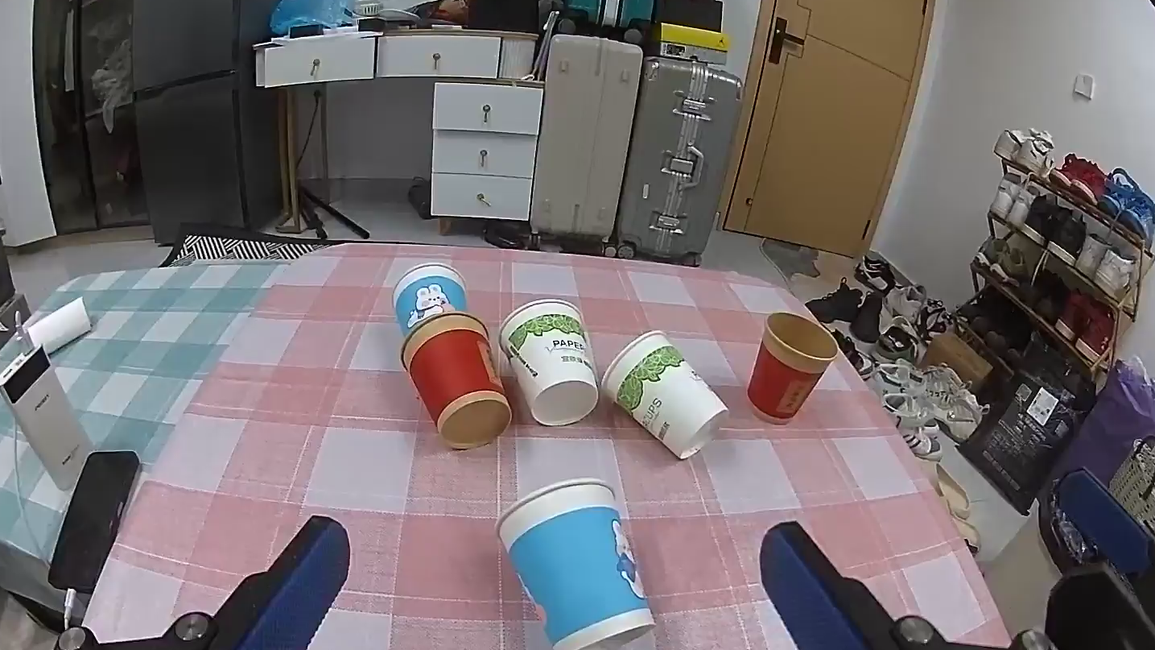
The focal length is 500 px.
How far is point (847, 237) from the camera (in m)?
2.278
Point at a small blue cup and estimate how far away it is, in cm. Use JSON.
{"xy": [564, 540], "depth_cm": 24.5}
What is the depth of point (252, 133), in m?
1.406
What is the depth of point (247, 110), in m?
1.329
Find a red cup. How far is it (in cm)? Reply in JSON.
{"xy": [447, 362], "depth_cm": 35.6}
